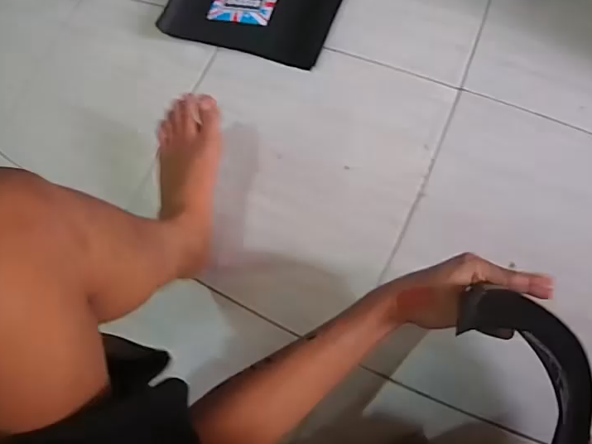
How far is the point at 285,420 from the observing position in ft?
1.366

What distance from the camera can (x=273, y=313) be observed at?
67.4 centimetres

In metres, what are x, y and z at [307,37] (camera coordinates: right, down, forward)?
(0.020, -0.282, 0.749)

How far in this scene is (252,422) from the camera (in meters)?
0.400

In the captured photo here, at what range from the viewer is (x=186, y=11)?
2.614 feet

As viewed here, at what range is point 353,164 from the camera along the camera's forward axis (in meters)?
0.701

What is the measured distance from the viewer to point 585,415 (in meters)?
0.370

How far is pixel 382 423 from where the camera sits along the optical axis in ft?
1.973

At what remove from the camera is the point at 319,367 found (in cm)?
43.5

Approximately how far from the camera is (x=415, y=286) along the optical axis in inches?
18.62
